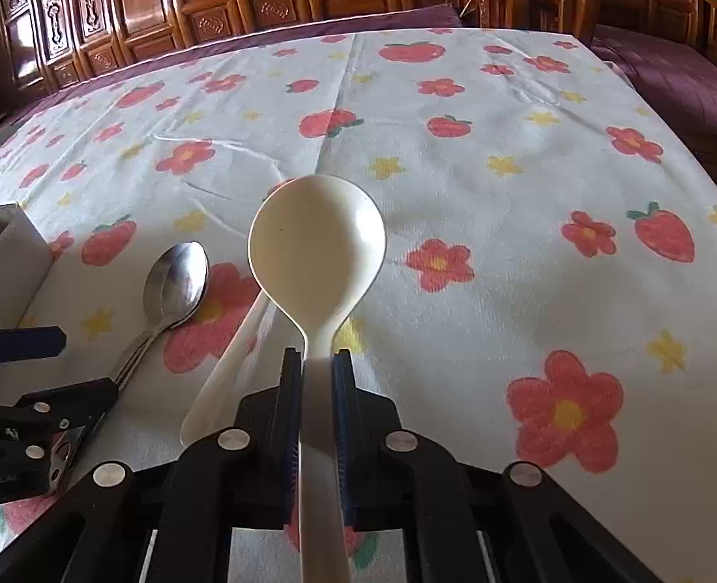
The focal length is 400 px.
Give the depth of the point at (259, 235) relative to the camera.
155 mm
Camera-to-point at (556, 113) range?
292 mm
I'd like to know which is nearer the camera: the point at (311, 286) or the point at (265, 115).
the point at (311, 286)
